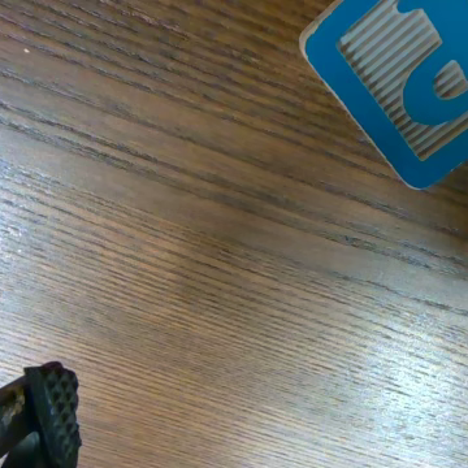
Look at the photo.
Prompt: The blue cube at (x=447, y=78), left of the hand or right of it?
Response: right

